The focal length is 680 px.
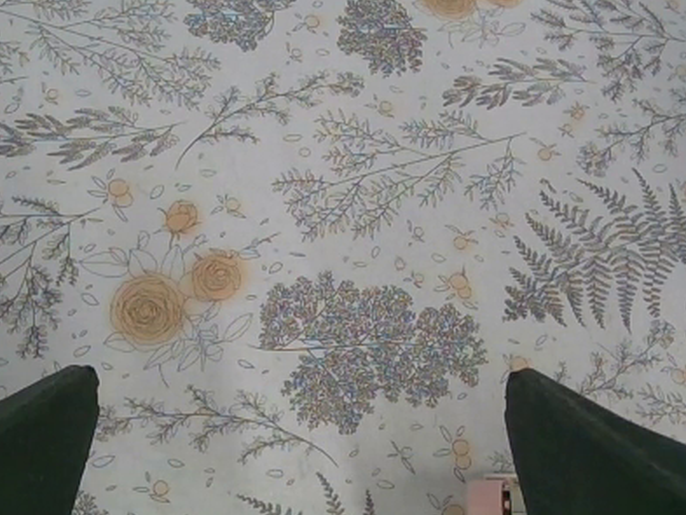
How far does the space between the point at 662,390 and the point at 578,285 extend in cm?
8.0

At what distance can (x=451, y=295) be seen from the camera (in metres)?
0.40

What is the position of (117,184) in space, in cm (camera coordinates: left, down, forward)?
(12.5, -4.1, 37.6)

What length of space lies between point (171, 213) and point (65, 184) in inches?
2.35

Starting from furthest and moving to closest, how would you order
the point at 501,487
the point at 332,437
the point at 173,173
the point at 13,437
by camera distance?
the point at 173,173, the point at 332,437, the point at 501,487, the point at 13,437

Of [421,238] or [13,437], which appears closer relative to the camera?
[13,437]

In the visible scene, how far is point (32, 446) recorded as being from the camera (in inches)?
4.44

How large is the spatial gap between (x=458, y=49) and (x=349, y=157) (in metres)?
0.11

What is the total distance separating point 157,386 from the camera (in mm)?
347

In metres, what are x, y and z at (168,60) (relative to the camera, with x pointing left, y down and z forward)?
(0.104, -0.117, 0.406)

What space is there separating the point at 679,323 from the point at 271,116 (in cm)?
28.3

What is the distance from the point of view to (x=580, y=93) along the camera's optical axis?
465 millimetres

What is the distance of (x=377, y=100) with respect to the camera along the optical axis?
42.9cm

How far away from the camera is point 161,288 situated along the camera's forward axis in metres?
0.36

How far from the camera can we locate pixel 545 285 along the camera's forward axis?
41.5cm

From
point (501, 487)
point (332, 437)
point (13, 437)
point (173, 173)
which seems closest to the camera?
point (13, 437)

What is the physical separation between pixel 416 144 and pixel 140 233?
6.88 inches

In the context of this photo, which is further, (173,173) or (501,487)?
(173,173)

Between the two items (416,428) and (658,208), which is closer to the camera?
(416,428)

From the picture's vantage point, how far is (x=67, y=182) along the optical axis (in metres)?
0.37

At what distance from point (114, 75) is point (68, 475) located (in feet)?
1.03

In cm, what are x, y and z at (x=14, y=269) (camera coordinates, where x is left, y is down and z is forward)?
(17.2, 0.6, 34.9)

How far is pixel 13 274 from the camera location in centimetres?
34.8
